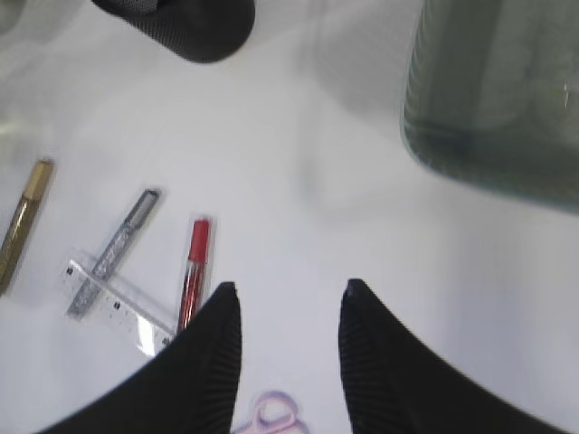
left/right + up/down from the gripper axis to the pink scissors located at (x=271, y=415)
0.4 in to the left, then 8.9 in down
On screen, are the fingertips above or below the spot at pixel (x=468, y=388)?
above
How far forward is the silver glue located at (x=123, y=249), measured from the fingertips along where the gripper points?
8.6 in
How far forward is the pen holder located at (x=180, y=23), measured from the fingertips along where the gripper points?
8.2 in
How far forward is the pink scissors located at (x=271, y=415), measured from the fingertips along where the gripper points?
5.9 in
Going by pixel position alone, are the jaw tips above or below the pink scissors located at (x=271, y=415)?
above
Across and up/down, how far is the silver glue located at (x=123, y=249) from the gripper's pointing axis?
5.1 in to the left, then 4.5 in down
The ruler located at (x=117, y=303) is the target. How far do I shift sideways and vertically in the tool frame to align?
5.5 in to the left, then 6.3 in down
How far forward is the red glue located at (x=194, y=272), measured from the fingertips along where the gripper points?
7.8 in
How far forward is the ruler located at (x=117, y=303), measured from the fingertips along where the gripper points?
8.2 in
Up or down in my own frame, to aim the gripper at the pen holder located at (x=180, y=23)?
up
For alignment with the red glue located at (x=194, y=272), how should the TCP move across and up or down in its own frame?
2.8 in to the left, then 4.9 in down
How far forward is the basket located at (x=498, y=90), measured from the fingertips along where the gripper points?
8.3 in
